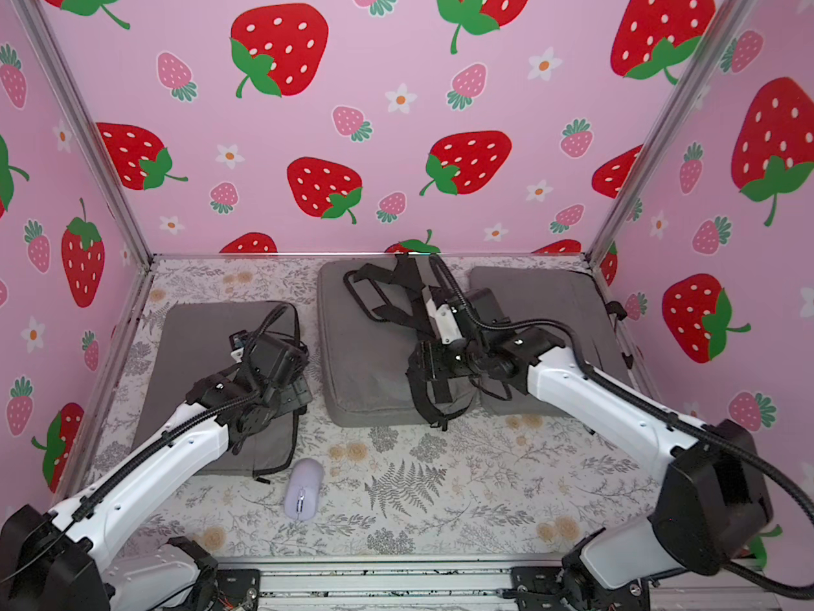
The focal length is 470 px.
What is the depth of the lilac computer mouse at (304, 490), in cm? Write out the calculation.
Actual span ≈ 11.1 cm
Opposite edges: (297, 521), (310, 458)
Span in pixels = √((310 − 297)² + (521 − 458)²) = 64 px
Distance from the camera = focal length × actual span ÷ span in pixels = 470 × 11.1 ÷ 64 = 81.5 cm
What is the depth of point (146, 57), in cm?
88.7
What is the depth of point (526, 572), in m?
0.770
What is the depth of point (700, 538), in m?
0.436
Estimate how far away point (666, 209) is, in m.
1.016
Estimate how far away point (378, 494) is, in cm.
85.7
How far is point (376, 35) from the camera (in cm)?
85.8
